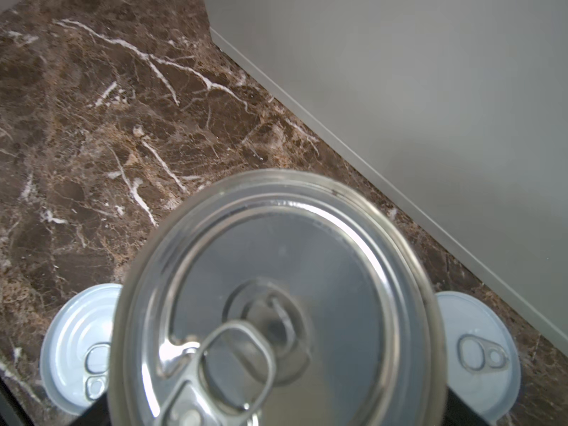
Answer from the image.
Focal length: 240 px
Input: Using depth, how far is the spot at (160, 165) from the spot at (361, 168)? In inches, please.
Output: about 8.8 inches
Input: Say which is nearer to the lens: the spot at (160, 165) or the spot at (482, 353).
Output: the spot at (482, 353)
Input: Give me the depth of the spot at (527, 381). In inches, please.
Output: about 8.5 inches
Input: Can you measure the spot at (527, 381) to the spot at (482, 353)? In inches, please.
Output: about 4.1 inches
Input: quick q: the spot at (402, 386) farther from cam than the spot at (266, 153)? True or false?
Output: false
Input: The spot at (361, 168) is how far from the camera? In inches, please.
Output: about 10.3 inches
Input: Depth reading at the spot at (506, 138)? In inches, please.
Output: about 5.6 inches
